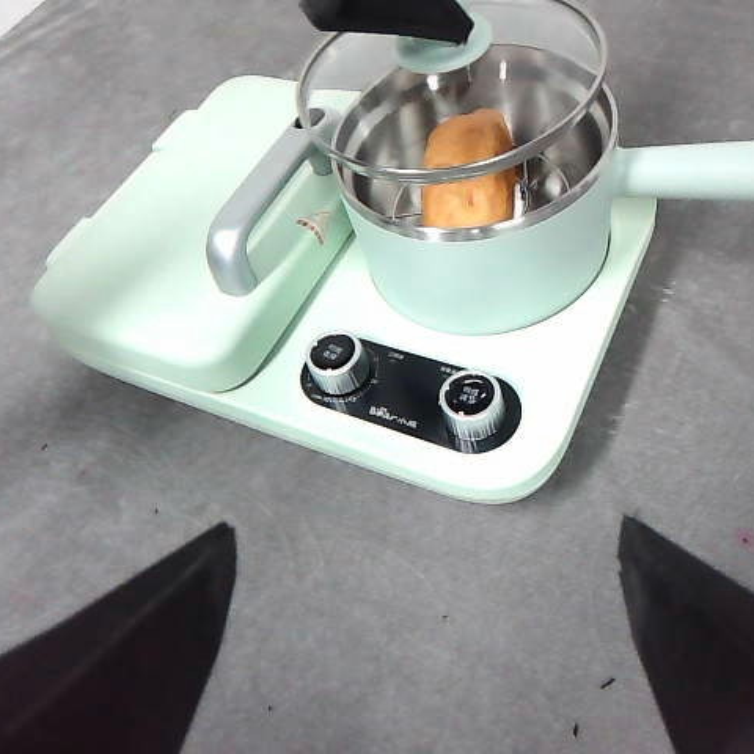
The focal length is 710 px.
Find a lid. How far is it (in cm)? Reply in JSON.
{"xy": [497, 63], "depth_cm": 37.9}
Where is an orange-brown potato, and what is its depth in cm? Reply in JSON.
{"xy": [472, 137], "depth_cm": 37.4}
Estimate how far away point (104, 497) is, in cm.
46.4
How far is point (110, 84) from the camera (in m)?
0.763
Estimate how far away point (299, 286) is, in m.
0.441
